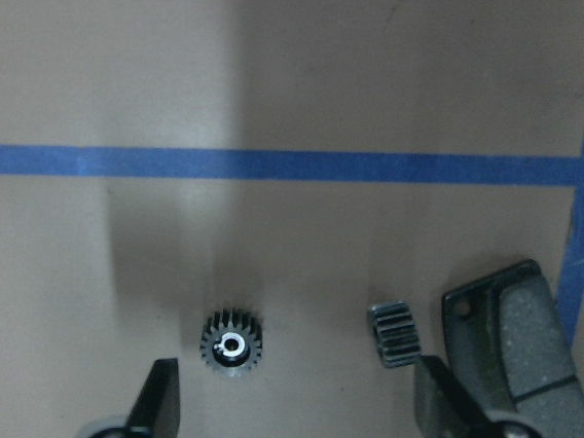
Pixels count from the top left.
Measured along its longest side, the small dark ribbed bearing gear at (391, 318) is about 2.3 cm.
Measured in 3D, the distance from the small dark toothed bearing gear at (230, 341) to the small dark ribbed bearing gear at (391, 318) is 5.7 cm.
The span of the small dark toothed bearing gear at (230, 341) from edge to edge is 2.1 cm.
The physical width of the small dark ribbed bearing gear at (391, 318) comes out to 1.4 cm.
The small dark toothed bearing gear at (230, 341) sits 16.7 cm from the camera.
